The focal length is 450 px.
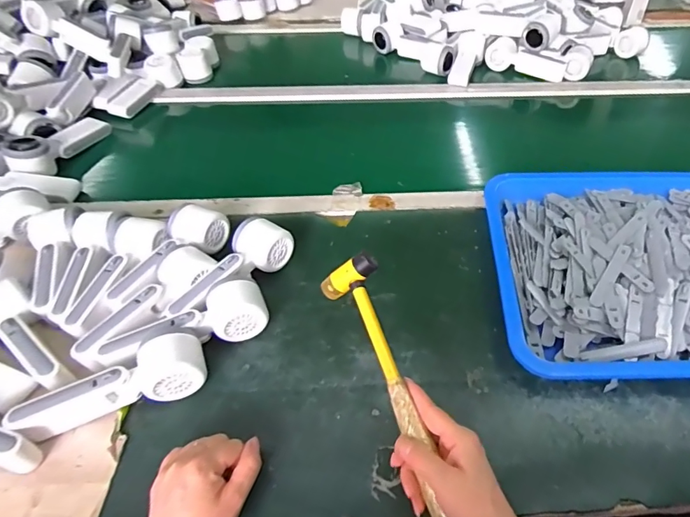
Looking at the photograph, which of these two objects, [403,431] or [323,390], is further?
[323,390]

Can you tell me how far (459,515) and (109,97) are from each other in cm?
91.0

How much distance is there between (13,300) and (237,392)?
26.5cm

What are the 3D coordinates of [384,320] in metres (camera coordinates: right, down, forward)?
(0.049, 0.074, 0.533)

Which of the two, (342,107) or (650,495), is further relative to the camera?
(342,107)

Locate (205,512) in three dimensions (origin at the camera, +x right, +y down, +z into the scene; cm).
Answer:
(-10.8, 20.3, 37.8)

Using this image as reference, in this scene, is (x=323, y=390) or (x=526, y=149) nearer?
(x=323, y=390)

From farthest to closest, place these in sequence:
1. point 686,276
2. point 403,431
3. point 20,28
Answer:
point 20,28 > point 686,276 > point 403,431

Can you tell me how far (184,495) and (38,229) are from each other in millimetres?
410

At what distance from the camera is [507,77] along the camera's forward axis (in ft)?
3.136

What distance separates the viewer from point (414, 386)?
1.343 feet

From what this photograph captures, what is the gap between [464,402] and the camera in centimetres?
45.2

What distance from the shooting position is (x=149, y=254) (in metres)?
0.582

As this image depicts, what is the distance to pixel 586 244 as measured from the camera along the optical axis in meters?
0.526

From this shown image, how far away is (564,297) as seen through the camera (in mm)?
484

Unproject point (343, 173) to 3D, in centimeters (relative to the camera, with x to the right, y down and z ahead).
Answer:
(0.2, -26.1, 141.1)

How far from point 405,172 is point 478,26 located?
577 mm

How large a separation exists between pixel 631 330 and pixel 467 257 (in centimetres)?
21.5

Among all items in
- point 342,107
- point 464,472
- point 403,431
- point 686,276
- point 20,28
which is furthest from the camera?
point 342,107

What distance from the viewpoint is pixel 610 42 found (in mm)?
974

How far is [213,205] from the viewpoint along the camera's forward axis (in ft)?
2.288

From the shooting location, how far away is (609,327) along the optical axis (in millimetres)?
462

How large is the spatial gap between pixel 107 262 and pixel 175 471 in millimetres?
282
